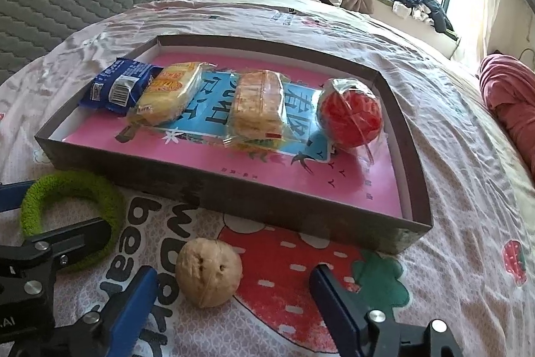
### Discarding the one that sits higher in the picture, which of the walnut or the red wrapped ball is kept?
The walnut

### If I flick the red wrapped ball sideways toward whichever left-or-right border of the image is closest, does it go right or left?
Right

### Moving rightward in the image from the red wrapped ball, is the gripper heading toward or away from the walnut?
Away from

